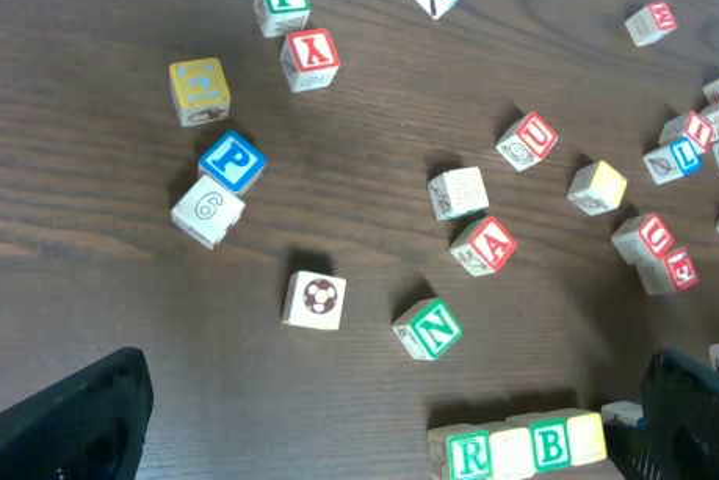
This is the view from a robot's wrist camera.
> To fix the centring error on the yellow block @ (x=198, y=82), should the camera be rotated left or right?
Left.
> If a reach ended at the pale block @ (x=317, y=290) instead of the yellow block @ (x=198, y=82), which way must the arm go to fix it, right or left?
Left.
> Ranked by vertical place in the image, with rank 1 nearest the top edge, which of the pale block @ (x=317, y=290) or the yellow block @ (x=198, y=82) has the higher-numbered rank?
The pale block.
